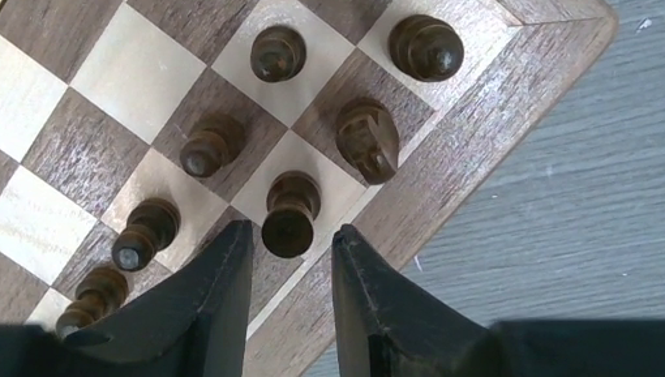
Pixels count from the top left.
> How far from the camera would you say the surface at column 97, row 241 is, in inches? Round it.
7 in, roughly.
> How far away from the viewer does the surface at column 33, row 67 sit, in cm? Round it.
It's about 16 cm away.
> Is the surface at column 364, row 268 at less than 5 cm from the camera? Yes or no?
no
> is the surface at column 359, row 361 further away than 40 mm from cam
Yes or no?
yes
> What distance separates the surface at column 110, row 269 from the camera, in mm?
About 180 mm.
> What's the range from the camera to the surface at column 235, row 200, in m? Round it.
Around 0.17 m.
